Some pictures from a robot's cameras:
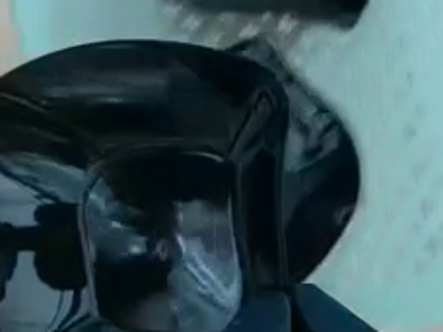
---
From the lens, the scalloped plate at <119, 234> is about 14 cm away.
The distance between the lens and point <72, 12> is 28 cm.
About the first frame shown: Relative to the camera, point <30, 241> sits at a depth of 14 cm.
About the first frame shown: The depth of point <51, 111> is 14 cm.
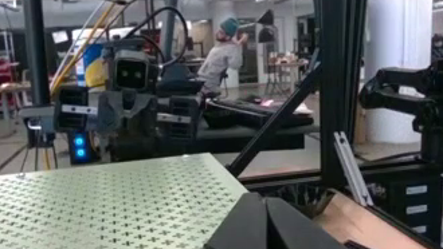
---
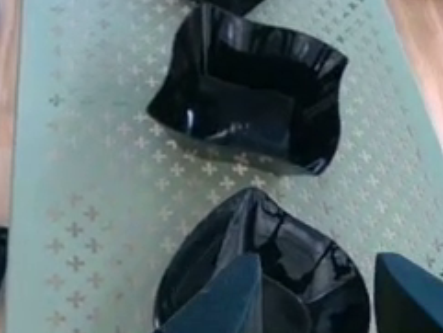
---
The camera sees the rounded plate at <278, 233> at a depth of 26 cm.
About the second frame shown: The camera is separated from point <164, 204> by 24 cm.
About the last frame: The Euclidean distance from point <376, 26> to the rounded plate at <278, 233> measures 19 cm.
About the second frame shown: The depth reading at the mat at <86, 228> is 22 cm.
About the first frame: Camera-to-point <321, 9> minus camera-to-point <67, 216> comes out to 12 cm.
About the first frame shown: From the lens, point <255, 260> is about 13 cm away.
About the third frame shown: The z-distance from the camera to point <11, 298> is 24 cm.
